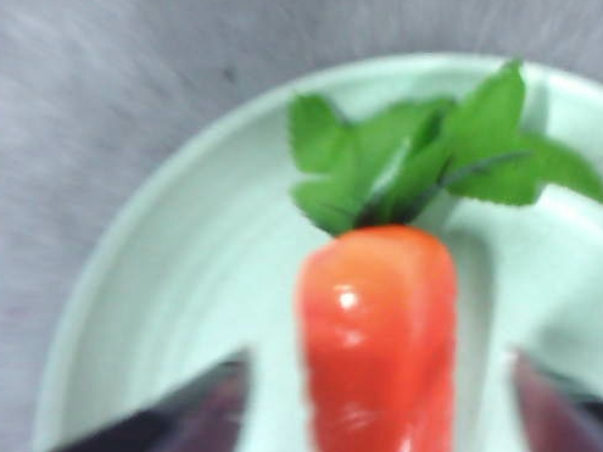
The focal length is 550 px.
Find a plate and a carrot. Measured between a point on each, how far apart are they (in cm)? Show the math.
Plate: pixel (168, 279), depth: about 17.7 cm
Carrot: pixel (380, 366), depth: about 12.0 cm
Offset in the image plane: about 7.0 cm
Depth offset = 17.7 - 12.0 = 5.7 cm
Distance = sqrt(offset in the image plane^2 + depth offset^2) = sqrt(7.0^2 + 5.7^2) = 9.0 cm
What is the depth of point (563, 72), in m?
0.165
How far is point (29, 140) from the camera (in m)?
0.197
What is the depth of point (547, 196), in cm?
15.6
